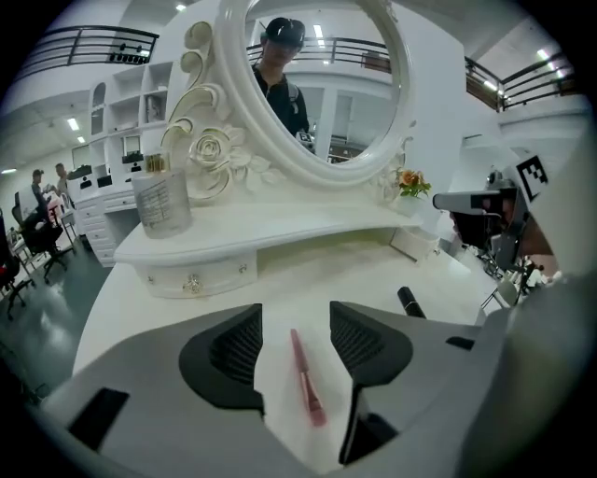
Input: What's the z-distance of point (354, 268) from the camera?
Output: 28.1 cm.
Input: What's the distance to point (402, 258) from the camera position?
Output: 33.6 cm.
Input: Point (402, 258) and point (187, 160): distance?
Output: 51.7 cm.
Input: Estimate the distance between the camera and point (274, 117).
Output: 18.9 cm.
